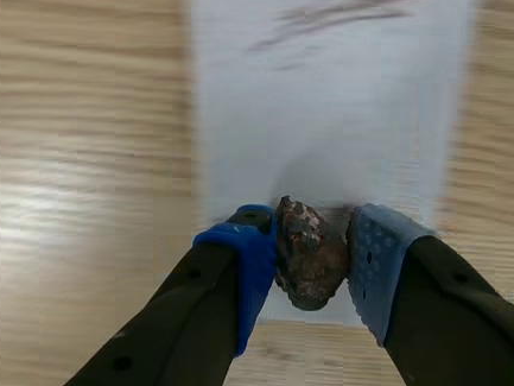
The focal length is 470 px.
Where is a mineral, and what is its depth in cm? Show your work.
Position in the image: (306, 259)
Endpoints: (276, 252), (348, 257)
Size in the image = sqrt((348 - 276)**2 + (257 - 252)**2) = 72 px
True size ~ 2.1 cm
Distance = focal length * true size / size in the image = 470 * 2.1 / 72 = 13.7 cm
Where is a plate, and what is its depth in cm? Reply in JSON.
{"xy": [332, 109], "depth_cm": 11.3}
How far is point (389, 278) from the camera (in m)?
0.114
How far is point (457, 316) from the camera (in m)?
0.090
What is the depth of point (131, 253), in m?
0.144
